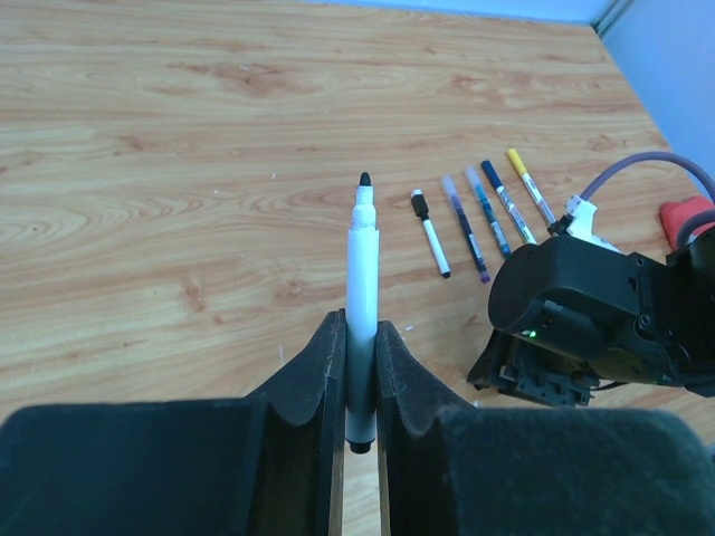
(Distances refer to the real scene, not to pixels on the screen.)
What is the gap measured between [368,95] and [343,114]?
0.05 metres

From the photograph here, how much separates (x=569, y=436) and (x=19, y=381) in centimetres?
41.6

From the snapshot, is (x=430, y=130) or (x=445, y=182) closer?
(x=445, y=182)

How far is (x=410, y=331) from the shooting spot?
445 millimetres

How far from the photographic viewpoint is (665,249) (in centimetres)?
61.6

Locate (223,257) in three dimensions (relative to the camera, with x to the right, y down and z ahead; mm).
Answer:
(-136, -14, 421)

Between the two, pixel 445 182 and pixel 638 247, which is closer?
pixel 445 182

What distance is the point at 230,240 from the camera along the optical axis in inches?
16.93

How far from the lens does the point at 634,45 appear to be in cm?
82.1

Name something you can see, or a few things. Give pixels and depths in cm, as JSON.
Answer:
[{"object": "white pen", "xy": [362, 251], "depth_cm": 12.4}]

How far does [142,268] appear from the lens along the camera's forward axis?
39.4 centimetres

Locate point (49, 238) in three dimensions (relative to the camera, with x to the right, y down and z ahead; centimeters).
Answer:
(-27.8, -3.0, 38.1)

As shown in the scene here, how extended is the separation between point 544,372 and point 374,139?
1.115ft

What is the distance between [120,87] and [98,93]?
2.2cm

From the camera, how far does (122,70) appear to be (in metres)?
0.48

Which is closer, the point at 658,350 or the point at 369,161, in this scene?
the point at 658,350

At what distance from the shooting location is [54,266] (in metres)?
0.37

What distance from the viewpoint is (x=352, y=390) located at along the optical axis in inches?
4.99
